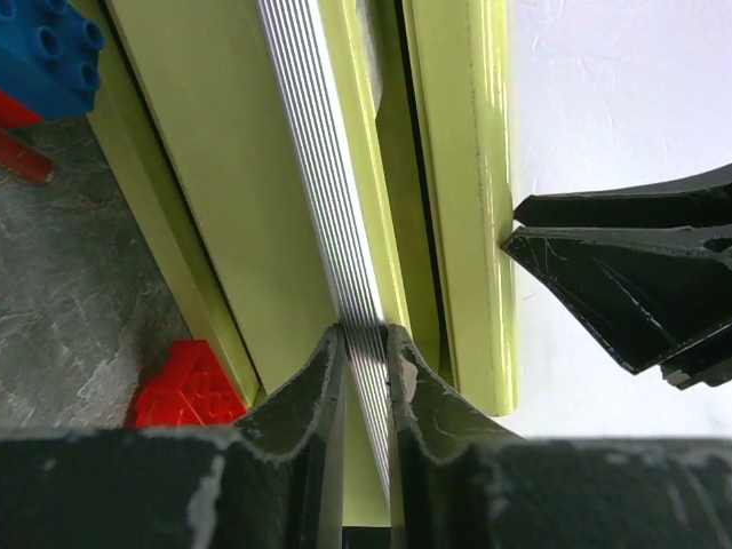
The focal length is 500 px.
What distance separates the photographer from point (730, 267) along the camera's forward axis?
17.5cm

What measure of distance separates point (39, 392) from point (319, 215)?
0.135 meters

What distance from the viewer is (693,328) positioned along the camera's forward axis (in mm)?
195

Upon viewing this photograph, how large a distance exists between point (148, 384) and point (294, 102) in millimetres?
181

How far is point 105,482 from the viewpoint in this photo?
3.2 centimetres

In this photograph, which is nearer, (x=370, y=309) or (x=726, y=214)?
(x=370, y=309)

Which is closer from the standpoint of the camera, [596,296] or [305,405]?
[305,405]

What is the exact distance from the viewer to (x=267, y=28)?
0.101m

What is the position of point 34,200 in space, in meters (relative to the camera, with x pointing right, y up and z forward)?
(-0.125, 0.028, 0.187)

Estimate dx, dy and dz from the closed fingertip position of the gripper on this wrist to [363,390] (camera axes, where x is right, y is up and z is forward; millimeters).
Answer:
(-1, -17, 4)

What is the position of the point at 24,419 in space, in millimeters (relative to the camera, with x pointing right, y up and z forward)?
(-119, -51, 173)

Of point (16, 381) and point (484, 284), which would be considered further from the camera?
point (484, 284)

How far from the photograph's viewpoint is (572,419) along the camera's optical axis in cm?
75.4

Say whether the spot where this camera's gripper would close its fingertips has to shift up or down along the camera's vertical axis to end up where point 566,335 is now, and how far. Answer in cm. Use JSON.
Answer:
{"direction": "down", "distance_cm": 7.2}

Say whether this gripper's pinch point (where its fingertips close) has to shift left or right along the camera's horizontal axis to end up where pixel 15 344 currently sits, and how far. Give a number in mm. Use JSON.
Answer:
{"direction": "left", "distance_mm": 122}

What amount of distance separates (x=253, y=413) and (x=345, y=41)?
0.251 ft

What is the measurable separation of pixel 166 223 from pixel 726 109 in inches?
28.12

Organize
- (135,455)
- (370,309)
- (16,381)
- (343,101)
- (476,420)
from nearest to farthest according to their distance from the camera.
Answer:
1. (135,455)
2. (476,420)
3. (343,101)
4. (370,309)
5. (16,381)

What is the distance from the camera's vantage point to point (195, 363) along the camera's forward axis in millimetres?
245

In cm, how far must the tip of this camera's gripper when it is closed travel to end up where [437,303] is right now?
10.3

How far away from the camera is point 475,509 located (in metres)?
0.036

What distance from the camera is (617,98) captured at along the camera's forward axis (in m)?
0.648

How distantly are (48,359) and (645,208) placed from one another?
10.05 inches

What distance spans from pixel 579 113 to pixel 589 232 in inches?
21.03

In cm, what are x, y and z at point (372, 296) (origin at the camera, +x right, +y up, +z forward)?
(0.2, -0.6, 13.2)

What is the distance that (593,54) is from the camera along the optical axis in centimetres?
64.0

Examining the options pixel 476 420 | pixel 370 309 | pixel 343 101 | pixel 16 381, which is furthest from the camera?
pixel 16 381
